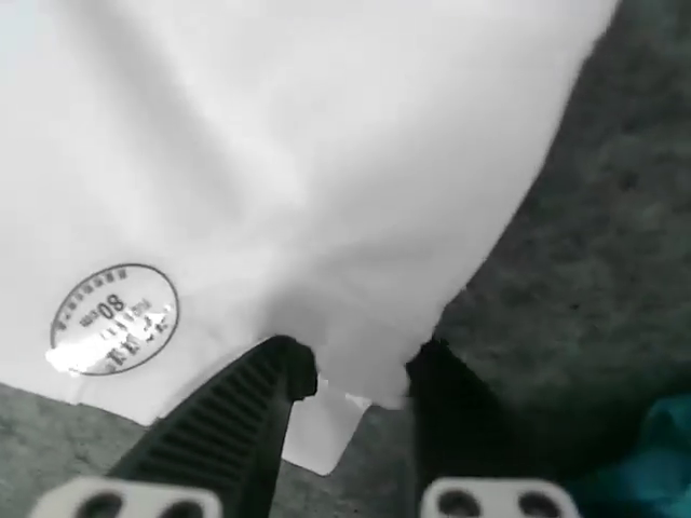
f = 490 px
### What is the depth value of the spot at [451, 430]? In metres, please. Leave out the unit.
0.09

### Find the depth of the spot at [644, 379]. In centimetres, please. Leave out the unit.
11

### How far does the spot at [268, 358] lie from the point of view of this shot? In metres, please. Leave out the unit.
0.11

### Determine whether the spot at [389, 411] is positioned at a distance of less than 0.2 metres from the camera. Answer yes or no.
Yes.

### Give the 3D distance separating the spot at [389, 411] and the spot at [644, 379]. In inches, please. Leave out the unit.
2

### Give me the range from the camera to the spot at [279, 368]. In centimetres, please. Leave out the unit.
11

